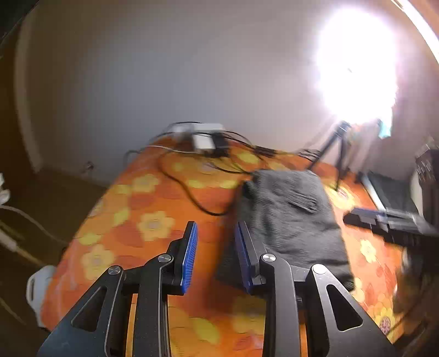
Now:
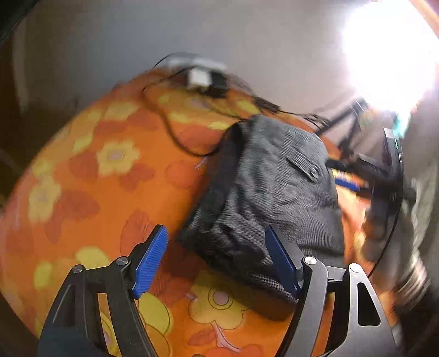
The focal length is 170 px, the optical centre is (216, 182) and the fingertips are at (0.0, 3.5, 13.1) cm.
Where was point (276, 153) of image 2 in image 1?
[280, 200]
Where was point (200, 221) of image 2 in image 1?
[230, 263]
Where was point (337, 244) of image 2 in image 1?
[340, 255]
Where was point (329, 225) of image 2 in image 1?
[331, 242]
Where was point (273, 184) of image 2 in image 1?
[279, 225]
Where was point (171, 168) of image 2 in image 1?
[200, 229]
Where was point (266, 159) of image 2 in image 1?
[272, 208]
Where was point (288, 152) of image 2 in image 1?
[289, 196]
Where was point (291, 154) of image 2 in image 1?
[291, 197]
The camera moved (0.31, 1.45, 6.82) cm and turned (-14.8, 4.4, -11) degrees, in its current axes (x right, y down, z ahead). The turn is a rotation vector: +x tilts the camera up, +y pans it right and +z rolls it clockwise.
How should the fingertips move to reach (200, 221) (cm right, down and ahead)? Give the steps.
In image 1: (230, 263)
Lens distortion: small
With the camera's turn undone = (230, 263) rotated by (14.8, -4.4, 11) degrees = (206, 214)
Shift in y = 214 − 221 = -7 px, too small to triangulate
Estimated depth ≈ 14.0 cm
Right of the camera = (x − centre x) × depth ÷ focal length = (200 − 216) × 14.0 ÷ 170 = -1.3 cm
Down from the camera = (y − centre y) × depth ÷ focal length = (221 − 182) × 14.0 ÷ 170 = 3.2 cm
From the fingertips = (right, down, depth) − fingertips = (-1.3, 3.2, 14.0) − (0.0, 3.5, 13.1) = (-1.3, -0.3, 0.9) cm
Between the fingers? maybe
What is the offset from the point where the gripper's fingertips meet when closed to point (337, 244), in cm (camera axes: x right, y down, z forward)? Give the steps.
In image 1: (340, 255)
Lens distortion: significant, but it mostly cancels in the depth
With the camera's turn undone = (340, 255) rotated by (14.8, -4.4, 11) degrees = (302, 223)
Shift in x = 302 − 337 = -35 px
Pixels from centre = 302 − 216 = 86 px
Depth = (focal length × move right − pixels from centre × move ahead) ÷ shift = (170 × 0.31 − 86 × 6.82) ÷ (-35) = (52.7 − 586.52) ÷ (-35) = -533.82 ÷ (-35) = 15.3 cm
Right of the camera ≈ 14.5 cm
Down from the camera ≈ 7.4 cm
From the fingertips = (right, down, depth) − fingertips = (14.5, 7.4, 15.3) − (0.0, 3.5, 13.1) = (14.5, 3.9, 2.2) cm
Between the fingers? no
